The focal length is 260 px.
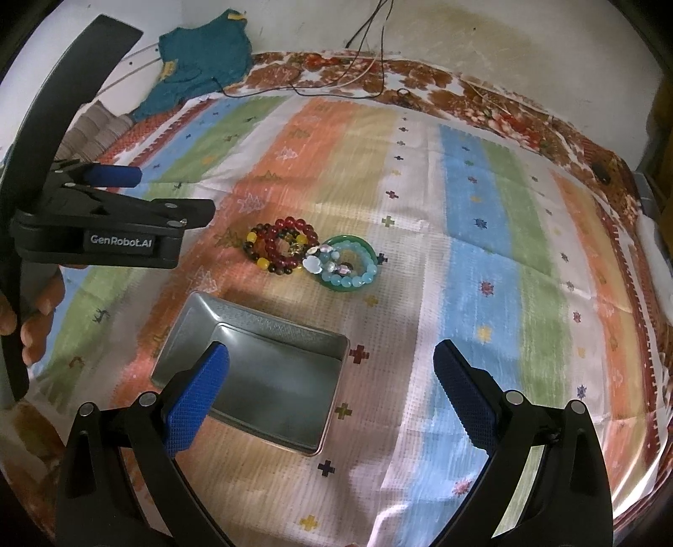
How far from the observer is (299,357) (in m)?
0.231

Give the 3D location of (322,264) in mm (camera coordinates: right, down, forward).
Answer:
(-13, -11, 273)

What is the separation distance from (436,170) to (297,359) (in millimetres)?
372

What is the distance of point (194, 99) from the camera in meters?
0.572

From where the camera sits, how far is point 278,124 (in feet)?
1.503

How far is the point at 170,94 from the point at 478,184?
0.908 metres

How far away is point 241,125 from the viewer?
1.524 feet

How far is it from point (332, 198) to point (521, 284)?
0.287 m

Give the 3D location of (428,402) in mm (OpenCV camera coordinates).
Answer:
(87, 119, 210)

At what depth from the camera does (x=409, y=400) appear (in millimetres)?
210

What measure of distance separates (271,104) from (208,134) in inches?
7.01

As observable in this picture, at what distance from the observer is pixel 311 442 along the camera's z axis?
192 mm

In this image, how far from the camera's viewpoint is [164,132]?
483 millimetres

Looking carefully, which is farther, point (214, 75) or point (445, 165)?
point (214, 75)

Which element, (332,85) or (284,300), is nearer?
(284,300)

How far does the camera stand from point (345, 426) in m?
0.199

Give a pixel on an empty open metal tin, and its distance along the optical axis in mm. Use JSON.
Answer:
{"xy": [256, 370], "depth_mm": 224}

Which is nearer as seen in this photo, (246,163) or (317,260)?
(317,260)
